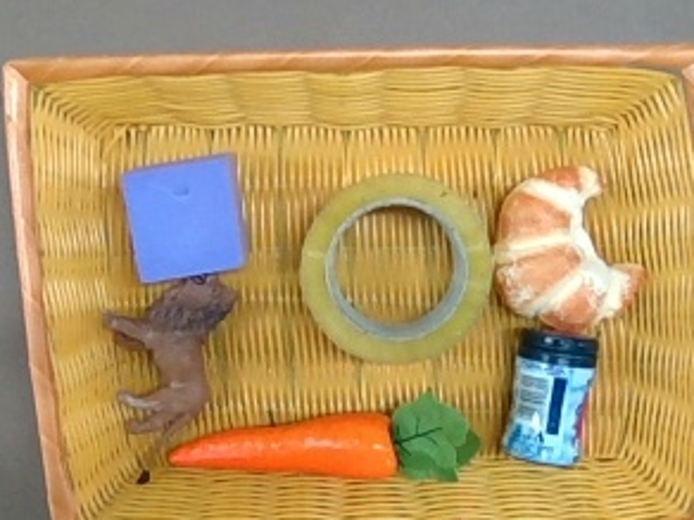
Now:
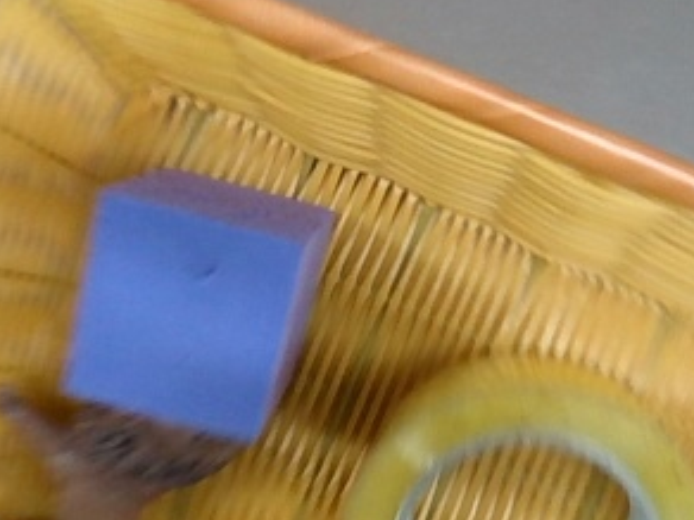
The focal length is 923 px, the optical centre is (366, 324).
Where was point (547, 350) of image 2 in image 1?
[370, 176]
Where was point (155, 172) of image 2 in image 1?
[135, 169]
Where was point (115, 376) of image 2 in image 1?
[163, 264]
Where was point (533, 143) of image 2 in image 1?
[305, 69]
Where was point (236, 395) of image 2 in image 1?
[224, 248]
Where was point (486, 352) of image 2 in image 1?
[340, 190]
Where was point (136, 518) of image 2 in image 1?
[201, 354]
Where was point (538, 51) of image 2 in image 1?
[297, 30]
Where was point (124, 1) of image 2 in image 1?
[93, 86]
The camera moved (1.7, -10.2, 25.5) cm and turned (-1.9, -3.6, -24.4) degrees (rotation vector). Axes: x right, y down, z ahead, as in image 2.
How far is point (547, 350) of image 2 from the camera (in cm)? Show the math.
Match in image 1: (370, 176)
Lens distortion: small
Without the rotation = (370, 176) rotated by (1.9, 3.6, 24.4) degrees = (494, 172)
Parallax in y = 172 - 350 = -178 px
Pixels from centre = 172 - 324 = -152 px
Depth = (focal length × move down - pixels from centre × move ahead) / parallax = (923 × (-10.2) - (-152) × 25.5) / (-178) = (-9414.6 - (-3876)) / (-178) = -5538.6 / (-178) = 31.1 cm
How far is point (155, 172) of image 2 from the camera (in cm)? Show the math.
Match in image 1: (135, 169)
Lens distortion: small
Without the rotation = (135, 169) rotated by (1.9, 3.6, 24.4) degrees = (283, 71)
Parallax in x = 283 - 155 = 128 px
Pixels from centre = 283 - 366 = -83 px
Depth = (focal length × move right - pixels from centre × move ahead) / parallax = (923 × 1.7 - (-83) × 25.5) / 128 = (1569.1 - (-2116.5)) / 128 = 3685.6 / 128 = 28.8 cm
